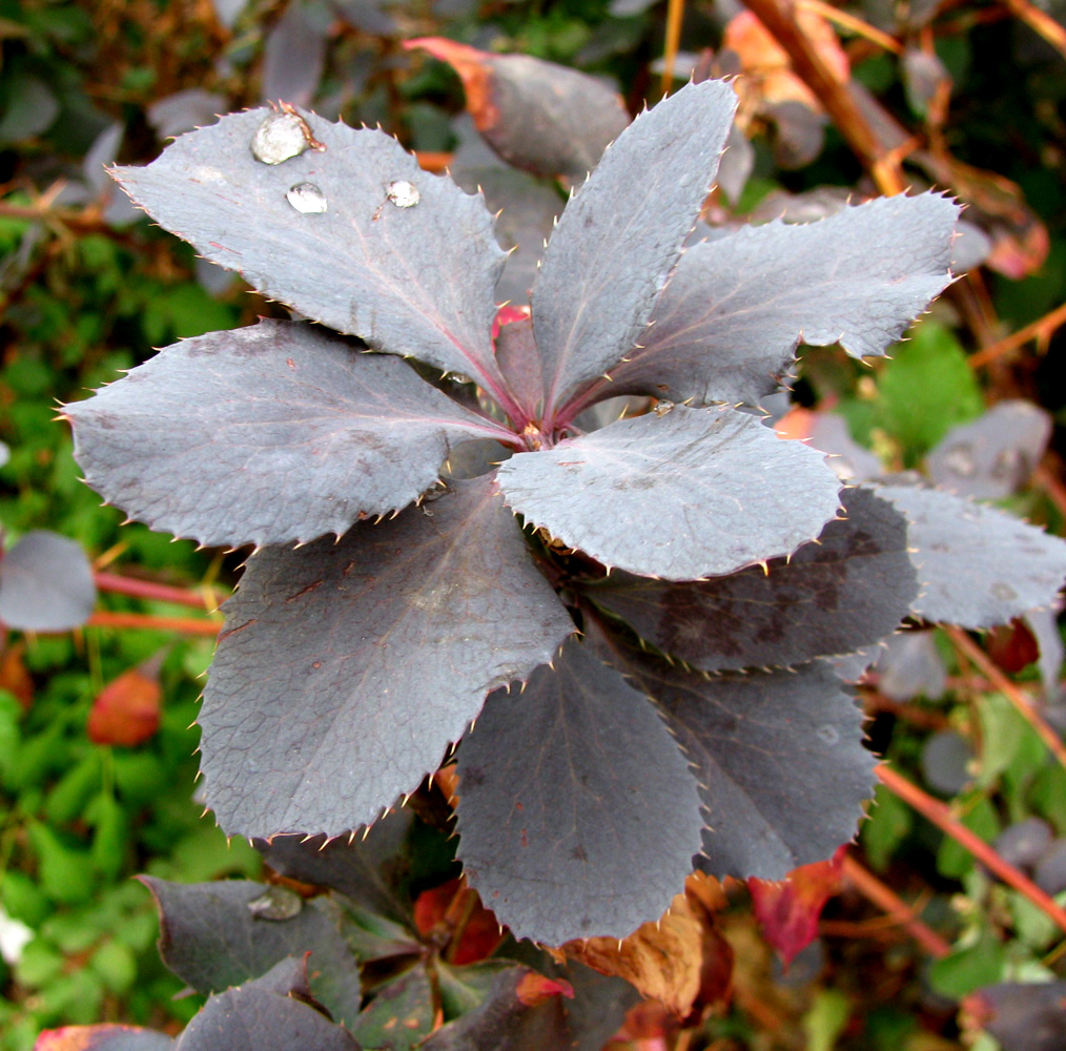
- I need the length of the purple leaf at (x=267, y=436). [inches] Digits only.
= 1.3
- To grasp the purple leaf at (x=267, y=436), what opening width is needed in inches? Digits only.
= 0.7
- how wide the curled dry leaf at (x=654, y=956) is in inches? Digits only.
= 0.5
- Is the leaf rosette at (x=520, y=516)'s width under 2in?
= No
